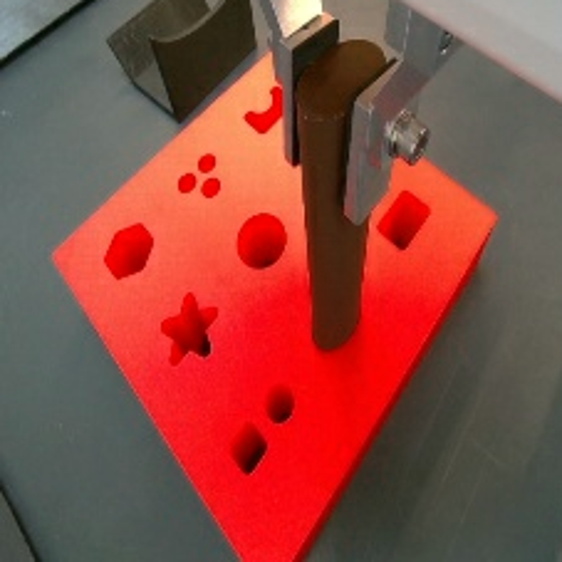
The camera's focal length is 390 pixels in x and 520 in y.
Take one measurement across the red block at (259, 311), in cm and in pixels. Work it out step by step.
Actual size ~ 23.7 cm
Edge pixels: (99, 208), (394, 398)
Size in the image = sqrt((394 - 99)**2 + (398 - 208)**2) = 351 px
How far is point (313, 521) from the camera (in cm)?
20.0
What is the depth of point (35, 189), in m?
0.37
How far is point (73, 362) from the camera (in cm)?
29.6
